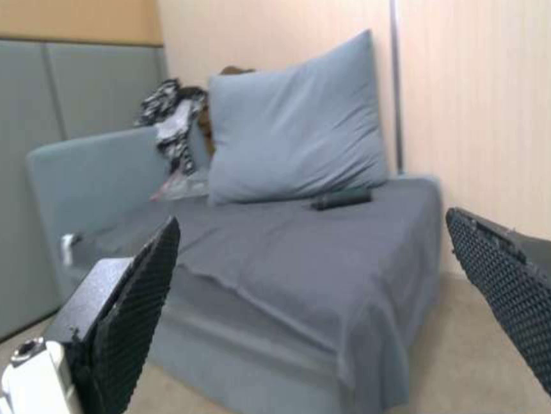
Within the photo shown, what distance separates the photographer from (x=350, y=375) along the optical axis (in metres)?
0.443

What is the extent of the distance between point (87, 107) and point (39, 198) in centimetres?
38.5

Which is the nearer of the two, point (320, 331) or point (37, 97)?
point (320, 331)

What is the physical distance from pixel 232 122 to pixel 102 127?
0.741 metres

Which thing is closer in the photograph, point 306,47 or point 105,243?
point 105,243

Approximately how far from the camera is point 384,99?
111.7 centimetres

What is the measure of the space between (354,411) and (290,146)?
72.2 cm

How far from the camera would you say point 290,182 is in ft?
3.417

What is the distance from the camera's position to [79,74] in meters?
1.423

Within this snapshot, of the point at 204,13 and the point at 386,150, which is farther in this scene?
the point at 204,13

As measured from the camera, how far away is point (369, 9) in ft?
3.537

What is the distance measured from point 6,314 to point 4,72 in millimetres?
710

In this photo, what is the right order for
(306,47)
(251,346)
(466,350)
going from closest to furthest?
1. (251,346)
2. (466,350)
3. (306,47)

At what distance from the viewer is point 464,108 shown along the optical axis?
0.980 m

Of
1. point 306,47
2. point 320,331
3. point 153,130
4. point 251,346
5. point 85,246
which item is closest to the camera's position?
point 320,331

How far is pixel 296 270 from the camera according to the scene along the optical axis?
1.946 ft

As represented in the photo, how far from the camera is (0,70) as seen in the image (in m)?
1.220

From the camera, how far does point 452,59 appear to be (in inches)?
38.19

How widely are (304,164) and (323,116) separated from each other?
147mm

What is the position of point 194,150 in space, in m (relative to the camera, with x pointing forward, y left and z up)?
(1.523, 0.390, 0.204)

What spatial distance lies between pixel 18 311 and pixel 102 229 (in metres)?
0.528

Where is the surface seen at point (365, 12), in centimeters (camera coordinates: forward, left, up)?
(108.8, -31.6, 51.3)

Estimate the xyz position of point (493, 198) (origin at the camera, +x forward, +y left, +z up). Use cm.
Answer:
(98.5, -70.8, 1.9)
